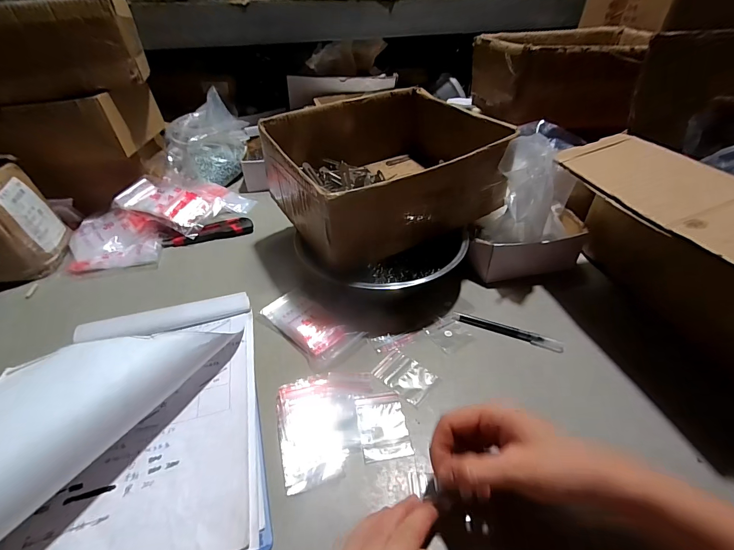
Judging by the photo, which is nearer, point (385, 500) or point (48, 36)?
point (385, 500)

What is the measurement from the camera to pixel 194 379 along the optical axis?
408 millimetres

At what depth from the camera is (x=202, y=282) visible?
1.819 ft

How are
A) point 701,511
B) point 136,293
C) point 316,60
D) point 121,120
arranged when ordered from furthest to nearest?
point 316,60
point 121,120
point 136,293
point 701,511

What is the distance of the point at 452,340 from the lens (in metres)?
0.458

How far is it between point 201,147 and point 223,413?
2.021 feet

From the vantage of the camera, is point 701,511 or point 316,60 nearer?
point 701,511

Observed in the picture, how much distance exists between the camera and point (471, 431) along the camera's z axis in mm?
282

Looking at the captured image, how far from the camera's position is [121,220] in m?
0.627

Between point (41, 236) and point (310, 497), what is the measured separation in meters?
0.579

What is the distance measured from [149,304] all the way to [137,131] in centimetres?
33.7

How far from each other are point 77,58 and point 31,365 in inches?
19.20

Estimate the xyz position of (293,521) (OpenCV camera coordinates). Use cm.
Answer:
(-6.4, 21.5, 30.8)

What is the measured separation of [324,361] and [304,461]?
0.113 metres

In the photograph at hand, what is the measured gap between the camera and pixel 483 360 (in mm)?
436

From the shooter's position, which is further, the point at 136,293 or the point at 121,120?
the point at 121,120

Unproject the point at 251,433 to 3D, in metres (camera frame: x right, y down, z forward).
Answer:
(-0.118, 0.161, 0.361)

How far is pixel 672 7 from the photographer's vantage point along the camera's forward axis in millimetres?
673

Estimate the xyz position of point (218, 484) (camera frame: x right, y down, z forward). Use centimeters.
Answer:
(-13.6, 19.2, 32.3)

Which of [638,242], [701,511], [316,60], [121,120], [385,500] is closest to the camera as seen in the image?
[701,511]

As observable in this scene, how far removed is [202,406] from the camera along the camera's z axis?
1.263 ft

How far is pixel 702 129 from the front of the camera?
0.465m

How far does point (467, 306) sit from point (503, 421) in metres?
0.233
